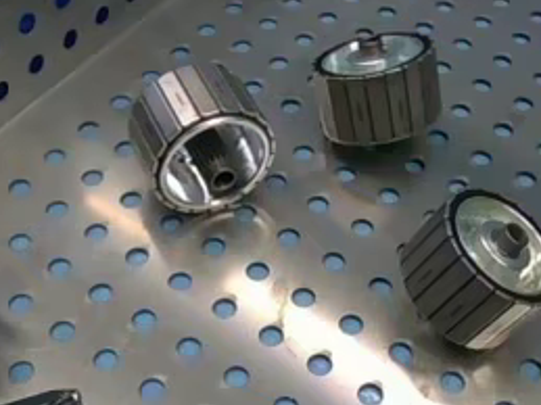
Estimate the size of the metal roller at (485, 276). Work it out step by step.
Real size ≈ 3.4 cm
Edges: (431, 215), (522, 318)
Apparent size = sqrt((522 - 431)^2 + (318 - 215)^2) = 137 px
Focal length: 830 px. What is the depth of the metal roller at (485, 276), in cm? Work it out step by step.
Distance = focal length * real size / apparent size = 830 * 3.4 / 137 = 20.6 cm
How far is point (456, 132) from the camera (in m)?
0.272
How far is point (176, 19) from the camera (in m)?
0.296
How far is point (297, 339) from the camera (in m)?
0.224
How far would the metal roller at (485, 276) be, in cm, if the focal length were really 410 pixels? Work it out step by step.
Distance = focal length * real size / apparent size = 410 * 3.4 / 137 = 10.2 cm
